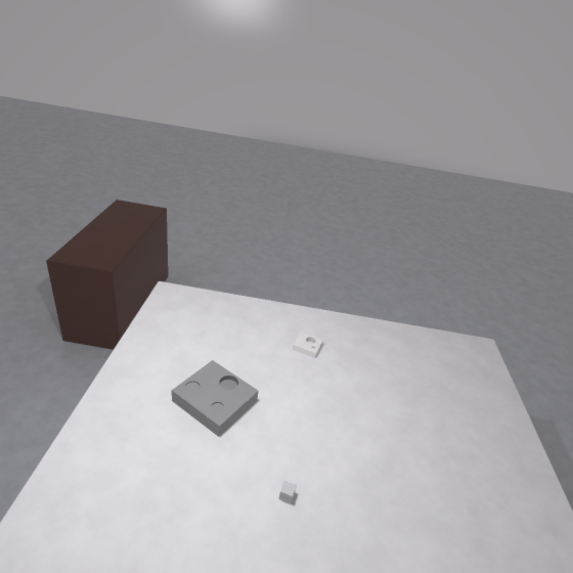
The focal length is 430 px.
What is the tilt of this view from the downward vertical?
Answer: 56 deg
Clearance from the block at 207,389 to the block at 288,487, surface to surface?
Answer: 16.7 cm
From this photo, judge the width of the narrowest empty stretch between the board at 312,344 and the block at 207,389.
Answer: 19.9 cm
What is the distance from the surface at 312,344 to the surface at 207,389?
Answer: 32.2 cm
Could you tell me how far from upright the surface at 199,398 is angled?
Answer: 90 deg
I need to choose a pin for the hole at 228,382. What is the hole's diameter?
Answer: 4.3 cm
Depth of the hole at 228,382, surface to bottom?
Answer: 1.3 cm
